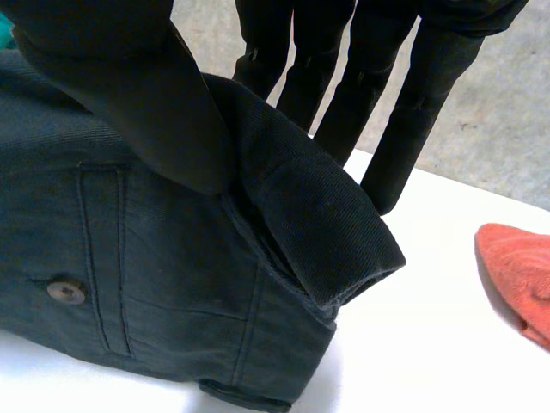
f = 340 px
How far does the point at column 23, row 374 lie from the point of view of this shot?
a. 20.4 cm
b. 28.9 cm
=> a.
Depth comparison between the point at column 189, row 21 and the point at column 451, row 330: which is farther?
a. the point at column 189, row 21
b. the point at column 451, row 330
=> a.
Say whether the point at column 443, row 324 is located less than 60 cm from the camera that shot this.
a. No
b. Yes
=> b.
How far off is the point at column 532, row 312 from whoever took this picture?
a. 31.0 cm
b. 324.5 cm
c. 67.8 cm
d. 148.3 cm
=> a.
What's the camera's distance to the point at column 537, row 119?
a. 59.4 cm
b. 37.5 cm
c. 23.7 cm
d. 94.1 cm
=> a.
The point at column 431, row 176 is how far from the camera?
a. 65.2 cm
b. 124.0 cm
=> a.
